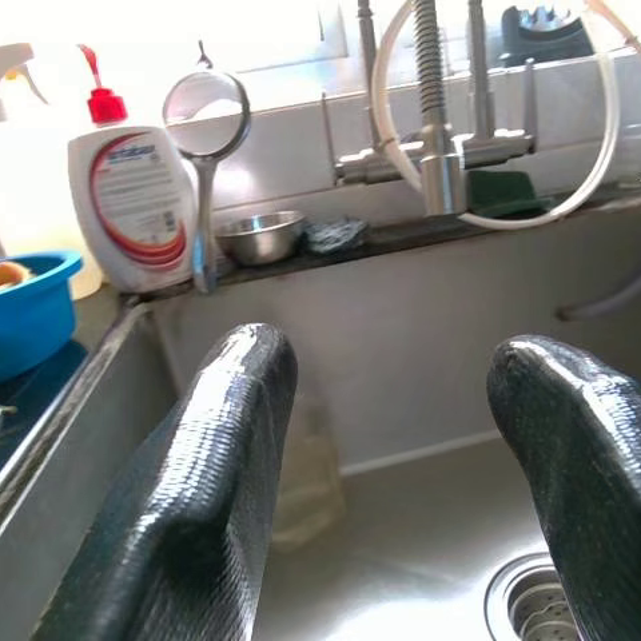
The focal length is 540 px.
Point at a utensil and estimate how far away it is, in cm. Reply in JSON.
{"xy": [204, 110], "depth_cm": 48.2}
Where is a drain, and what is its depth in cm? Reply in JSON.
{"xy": [525, 600], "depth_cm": 41.9}
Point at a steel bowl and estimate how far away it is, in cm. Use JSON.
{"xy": [265, 239], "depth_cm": 47.2}
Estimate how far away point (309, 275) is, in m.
0.498
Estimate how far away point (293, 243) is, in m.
0.486
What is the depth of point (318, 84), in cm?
57.5
